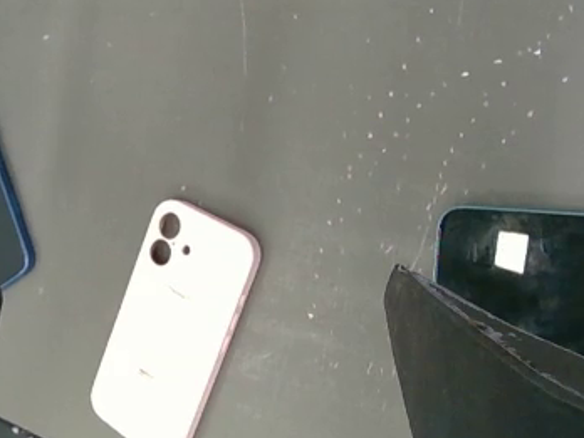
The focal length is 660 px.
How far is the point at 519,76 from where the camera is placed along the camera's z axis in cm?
32.4

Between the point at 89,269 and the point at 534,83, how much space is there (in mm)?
292

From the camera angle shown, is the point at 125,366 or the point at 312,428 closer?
the point at 312,428

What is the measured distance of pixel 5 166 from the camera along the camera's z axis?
47.5 centimetres

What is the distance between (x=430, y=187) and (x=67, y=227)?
249mm

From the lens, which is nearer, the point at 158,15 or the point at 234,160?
the point at 234,160

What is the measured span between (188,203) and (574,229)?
20.7cm

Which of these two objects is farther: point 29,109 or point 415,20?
point 29,109

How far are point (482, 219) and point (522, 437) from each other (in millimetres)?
240

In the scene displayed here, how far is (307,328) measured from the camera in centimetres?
36.7

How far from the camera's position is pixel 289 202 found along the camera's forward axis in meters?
0.374

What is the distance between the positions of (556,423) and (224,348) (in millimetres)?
312

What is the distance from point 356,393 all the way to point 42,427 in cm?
23.7

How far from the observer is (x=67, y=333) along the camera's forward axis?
0.443 meters

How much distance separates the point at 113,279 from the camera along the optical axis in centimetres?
42.6

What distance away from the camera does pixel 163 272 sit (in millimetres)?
395

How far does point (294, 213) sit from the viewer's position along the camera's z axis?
14.65 inches

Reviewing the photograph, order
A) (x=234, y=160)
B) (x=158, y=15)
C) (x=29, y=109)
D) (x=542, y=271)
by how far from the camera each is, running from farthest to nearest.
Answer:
1. (x=29, y=109)
2. (x=158, y=15)
3. (x=234, y=160)
4. (x=542, y=271)

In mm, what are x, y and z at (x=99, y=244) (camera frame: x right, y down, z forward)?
(-130, 17, 432)

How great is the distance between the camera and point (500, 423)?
98 mm

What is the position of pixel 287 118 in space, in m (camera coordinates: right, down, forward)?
(-0.003, -0.057, 0.375)

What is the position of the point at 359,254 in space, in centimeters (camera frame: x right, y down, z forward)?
(3.5, 1.8, 35.5)

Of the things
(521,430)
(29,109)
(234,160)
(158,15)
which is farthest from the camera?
(29,109)
